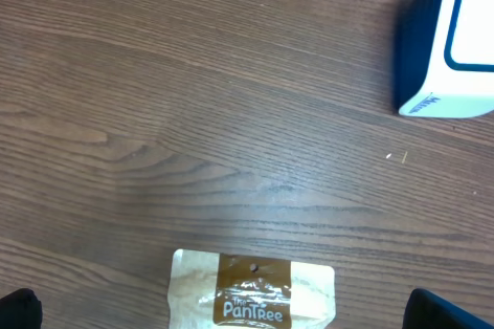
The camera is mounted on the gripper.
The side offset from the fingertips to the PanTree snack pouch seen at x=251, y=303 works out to 0.03 metres to the right.
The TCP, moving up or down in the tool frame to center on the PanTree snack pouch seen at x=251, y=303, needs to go 0.16 metres down.
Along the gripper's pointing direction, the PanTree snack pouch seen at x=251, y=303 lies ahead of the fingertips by 0.16 metres.
